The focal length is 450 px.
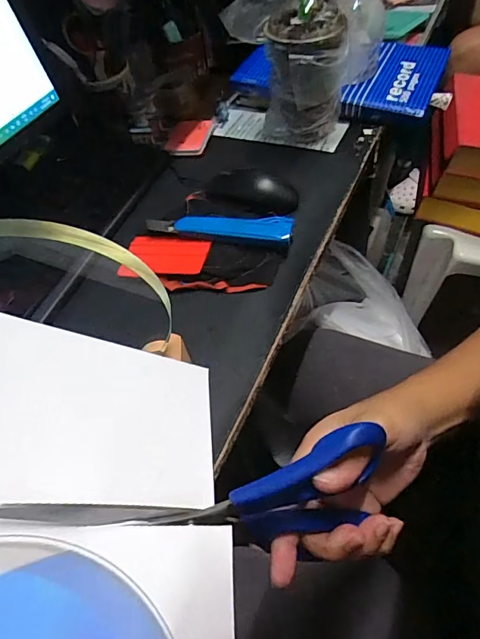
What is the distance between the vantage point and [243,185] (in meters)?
0.53

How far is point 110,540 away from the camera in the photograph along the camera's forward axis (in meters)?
0.24

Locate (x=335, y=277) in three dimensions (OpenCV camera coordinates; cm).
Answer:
(17.2, -7.8, 80.8)

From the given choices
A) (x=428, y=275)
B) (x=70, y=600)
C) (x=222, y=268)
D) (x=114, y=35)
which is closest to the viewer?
(x=70, y=600)

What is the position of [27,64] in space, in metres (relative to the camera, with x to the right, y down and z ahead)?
(-0.268, -0.321, 0.540)

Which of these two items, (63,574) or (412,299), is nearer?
(63,574)

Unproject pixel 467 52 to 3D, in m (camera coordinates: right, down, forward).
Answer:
(0.543, -0.638, 1.022)

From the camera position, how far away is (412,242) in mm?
1351

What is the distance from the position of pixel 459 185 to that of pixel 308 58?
16.50 inches

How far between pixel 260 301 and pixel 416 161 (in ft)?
4.05

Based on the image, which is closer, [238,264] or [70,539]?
[70,539]

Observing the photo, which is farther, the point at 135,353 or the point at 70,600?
the point at 135,353

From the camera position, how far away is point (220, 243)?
48.5 cm

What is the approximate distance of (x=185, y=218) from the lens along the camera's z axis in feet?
1.61

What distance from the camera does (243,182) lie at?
53.2 cm

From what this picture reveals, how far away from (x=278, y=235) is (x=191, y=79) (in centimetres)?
38.9

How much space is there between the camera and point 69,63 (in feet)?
1.84

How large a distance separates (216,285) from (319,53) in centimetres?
29.6

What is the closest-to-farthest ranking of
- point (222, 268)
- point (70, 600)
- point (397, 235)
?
point (70, 600) → point (222, 268) → point (397, 235)

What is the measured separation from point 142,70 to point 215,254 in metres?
0.37

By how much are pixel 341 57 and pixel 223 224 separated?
25.2 cm

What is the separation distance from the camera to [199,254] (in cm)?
48.1

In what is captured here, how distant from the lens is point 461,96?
0.83m
